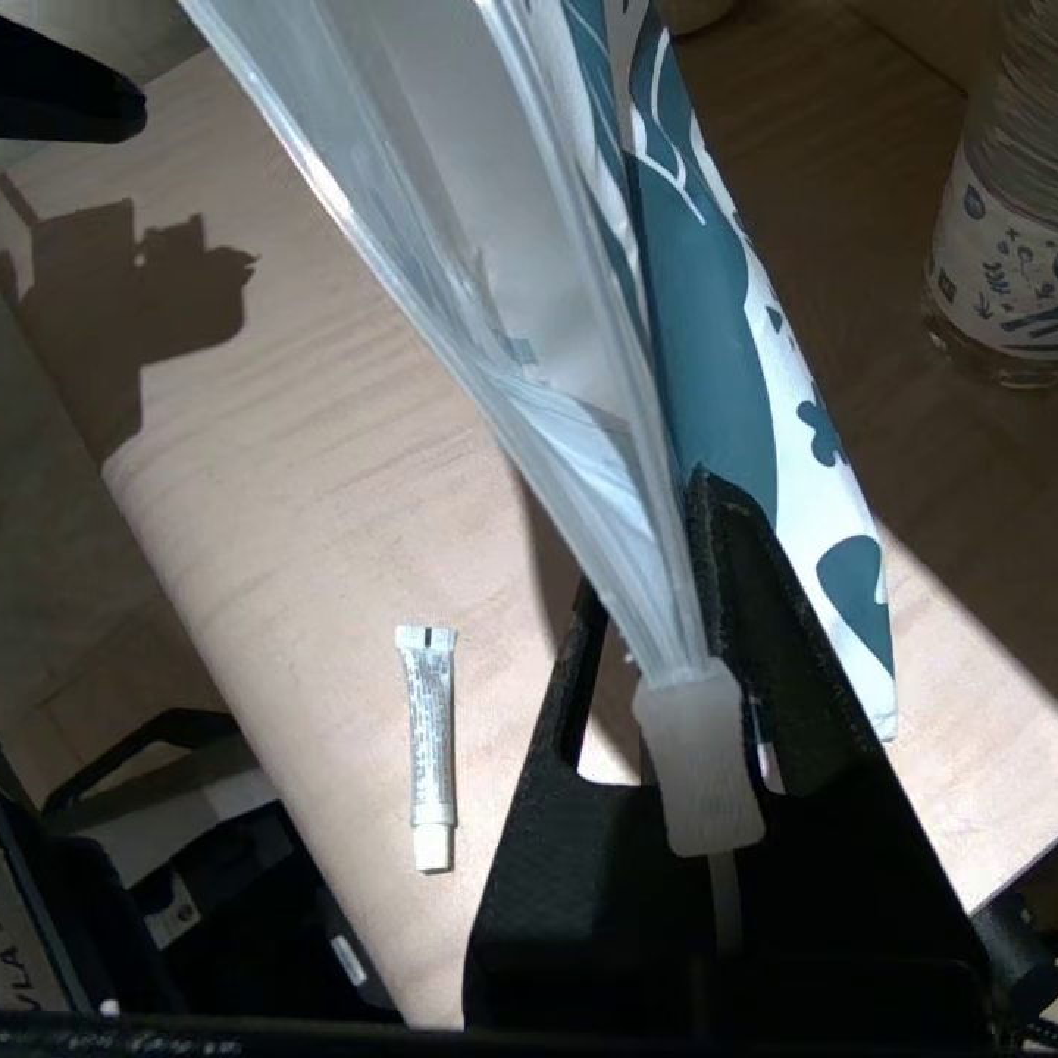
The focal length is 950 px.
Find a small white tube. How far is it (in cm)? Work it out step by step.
Pixel: (426, 741)
Edges: (426, 626), (427, 873)
Size in the image = √((427 − 426)² + (873 − 626)²) = 247 px
Actual size ≈ 7.5 cm
Distance from the camera = focal length × actual size / size in the image = 950 × 7.5 / 247 = 28.8 cm
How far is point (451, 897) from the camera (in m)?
0.275
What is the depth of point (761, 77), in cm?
38.7
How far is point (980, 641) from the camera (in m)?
0.284
